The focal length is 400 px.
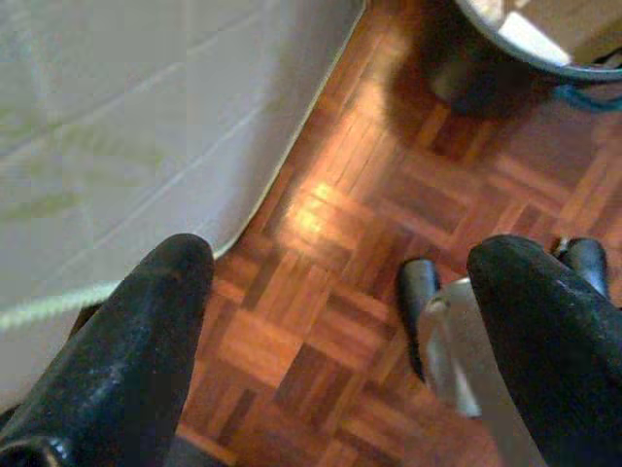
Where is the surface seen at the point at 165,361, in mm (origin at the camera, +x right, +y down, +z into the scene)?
(-26, 23, 70)

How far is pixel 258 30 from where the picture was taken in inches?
12.59

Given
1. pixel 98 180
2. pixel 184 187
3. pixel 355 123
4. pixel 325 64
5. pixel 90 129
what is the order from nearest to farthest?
1. pixel 90 129
2. pixel 98 180
3. pixel 184 187
4. pixel 325 64
5. pixel 355 123

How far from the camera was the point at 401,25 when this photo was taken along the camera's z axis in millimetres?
608

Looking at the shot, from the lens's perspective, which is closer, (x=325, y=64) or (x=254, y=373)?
(x=325, y=64)

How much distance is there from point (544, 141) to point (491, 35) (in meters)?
0.32

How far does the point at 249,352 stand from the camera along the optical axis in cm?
68.0

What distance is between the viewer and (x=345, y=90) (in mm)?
629

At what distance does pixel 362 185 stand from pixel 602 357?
1.924ft

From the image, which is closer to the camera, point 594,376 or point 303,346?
point 594,376

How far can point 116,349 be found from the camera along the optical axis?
0.06m

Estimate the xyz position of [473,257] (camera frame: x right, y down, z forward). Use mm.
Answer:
(41, 6, 102)

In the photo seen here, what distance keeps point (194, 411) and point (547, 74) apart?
0.71m

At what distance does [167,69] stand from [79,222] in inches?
4.33

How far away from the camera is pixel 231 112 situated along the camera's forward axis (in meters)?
0.36

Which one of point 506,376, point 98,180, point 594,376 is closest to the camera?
point 594,376

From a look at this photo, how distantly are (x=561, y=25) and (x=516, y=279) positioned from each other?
48.6 cm

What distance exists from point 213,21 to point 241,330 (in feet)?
1.71

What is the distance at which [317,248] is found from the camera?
2.142ft

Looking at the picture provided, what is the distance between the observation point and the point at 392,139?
0.63m

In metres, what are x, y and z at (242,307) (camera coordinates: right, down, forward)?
(-0.122, 0.126, 0.674)

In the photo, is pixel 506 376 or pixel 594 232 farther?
pixel 594 232

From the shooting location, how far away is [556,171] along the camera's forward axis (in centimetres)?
60.3
